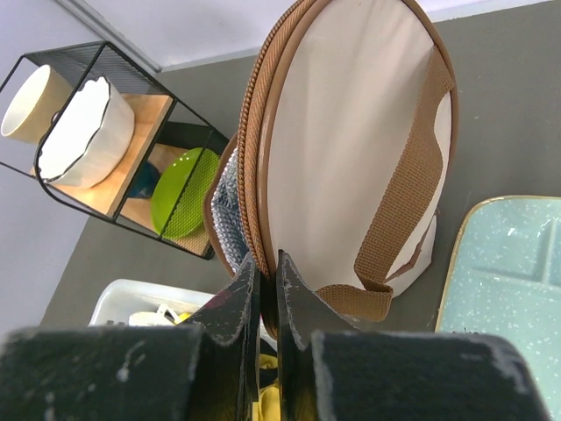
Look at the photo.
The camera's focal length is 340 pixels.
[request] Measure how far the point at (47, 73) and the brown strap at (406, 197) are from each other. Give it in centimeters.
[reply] Roughly 50.7 centimeters.
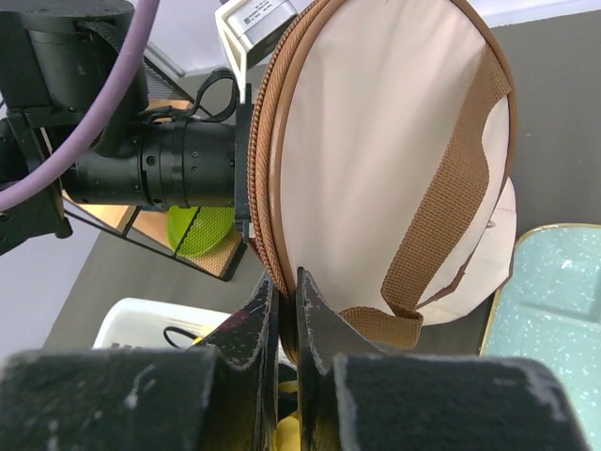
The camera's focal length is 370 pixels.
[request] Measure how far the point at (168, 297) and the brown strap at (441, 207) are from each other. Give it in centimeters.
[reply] Roughly 46.4 centimeters.
